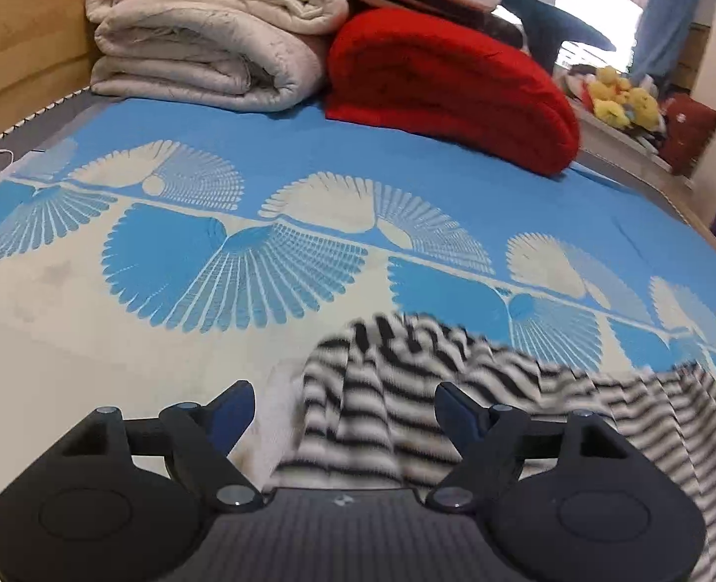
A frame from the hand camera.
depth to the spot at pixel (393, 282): 14 in
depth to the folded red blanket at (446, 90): 26 in
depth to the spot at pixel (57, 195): 14 in
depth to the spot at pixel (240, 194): 17 in
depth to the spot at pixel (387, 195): 20 in
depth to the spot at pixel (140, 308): 11 in
